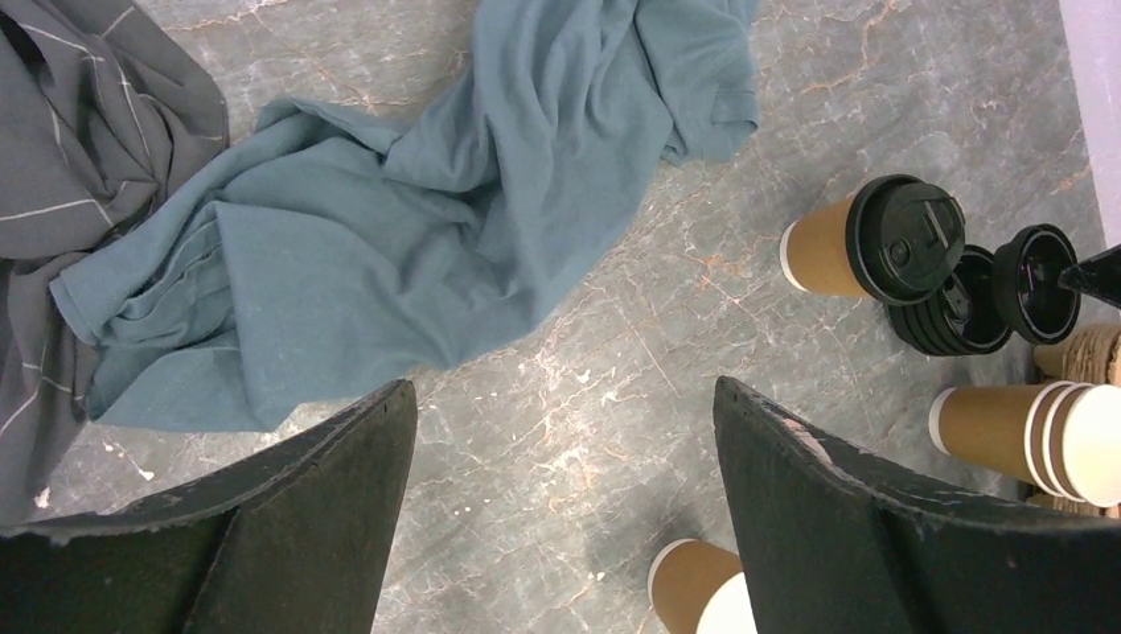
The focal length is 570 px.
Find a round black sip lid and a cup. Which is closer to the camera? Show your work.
Round black sip lid: at (1037, 304), depth ≈ 42.5 cm
Cup: at (877, 245), depth ≈ 36.4 cm
Comparison: 36.4 < 42.5
Closer: cup
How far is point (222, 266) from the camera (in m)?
0.319
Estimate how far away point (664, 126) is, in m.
0.401
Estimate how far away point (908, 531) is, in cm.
6.3
